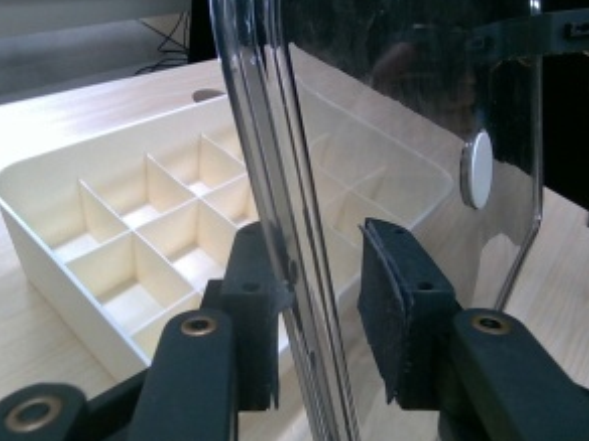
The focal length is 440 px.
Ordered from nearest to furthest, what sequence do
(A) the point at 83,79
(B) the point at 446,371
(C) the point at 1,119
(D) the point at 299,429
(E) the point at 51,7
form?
1. (B) the point at 446,371
2. (D) the point at 299,429
3. (C) the point at 1,119
4. (E) the point at 51,7
5. (A) the point at 83,79

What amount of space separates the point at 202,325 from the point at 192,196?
26.0 cm

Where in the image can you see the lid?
(416, 77)

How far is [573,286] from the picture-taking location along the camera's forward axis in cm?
43.6

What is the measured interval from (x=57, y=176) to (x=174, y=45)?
2024 mm

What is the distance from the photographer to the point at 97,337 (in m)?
0.231

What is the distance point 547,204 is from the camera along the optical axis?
544mm

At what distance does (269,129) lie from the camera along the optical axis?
72mm

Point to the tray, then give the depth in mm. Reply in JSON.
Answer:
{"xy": [35, 200], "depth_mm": 283}

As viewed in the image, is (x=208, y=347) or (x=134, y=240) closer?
(x=208, y=347)

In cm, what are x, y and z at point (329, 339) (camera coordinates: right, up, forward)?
(0.7, -2.3, 8.5)

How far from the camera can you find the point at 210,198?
1.072ft

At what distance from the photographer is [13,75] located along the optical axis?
1.589m

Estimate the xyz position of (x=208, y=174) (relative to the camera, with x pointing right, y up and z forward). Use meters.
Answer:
(-0.078, 0.042, 0.394)

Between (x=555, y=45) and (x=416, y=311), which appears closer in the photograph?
(x=416, y=311)

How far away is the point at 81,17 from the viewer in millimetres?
1448

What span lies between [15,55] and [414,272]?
2.067 metres

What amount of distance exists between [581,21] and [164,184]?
0.975 feet

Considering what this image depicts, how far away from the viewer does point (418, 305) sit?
7.3 cm
